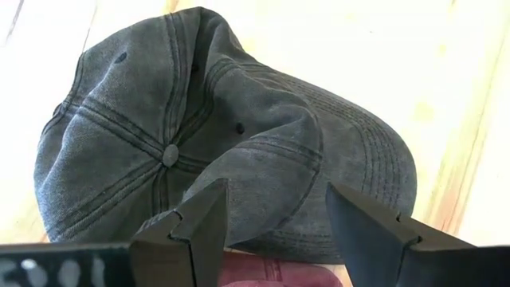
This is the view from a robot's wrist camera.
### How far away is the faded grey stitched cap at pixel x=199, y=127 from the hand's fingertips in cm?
I estimate 8.7 cm.

